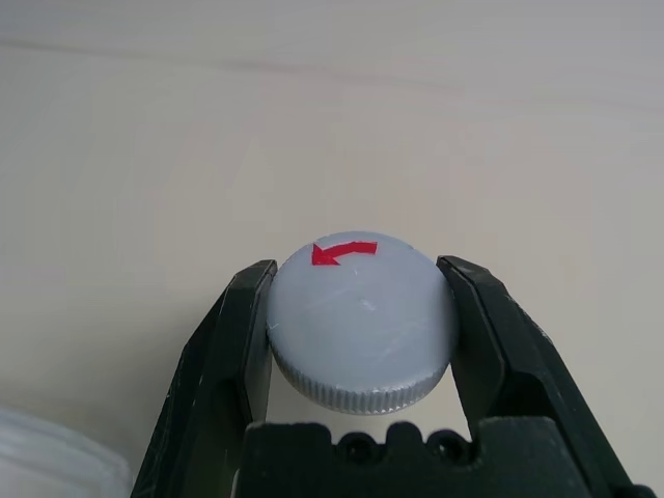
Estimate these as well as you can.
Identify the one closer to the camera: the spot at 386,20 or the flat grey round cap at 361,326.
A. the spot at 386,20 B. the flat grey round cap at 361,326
B.

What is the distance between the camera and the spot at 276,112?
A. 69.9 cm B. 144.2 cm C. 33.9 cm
C.

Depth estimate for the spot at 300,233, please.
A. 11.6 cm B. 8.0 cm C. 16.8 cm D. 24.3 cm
D.

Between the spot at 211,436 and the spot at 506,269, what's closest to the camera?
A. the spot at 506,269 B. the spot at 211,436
B.

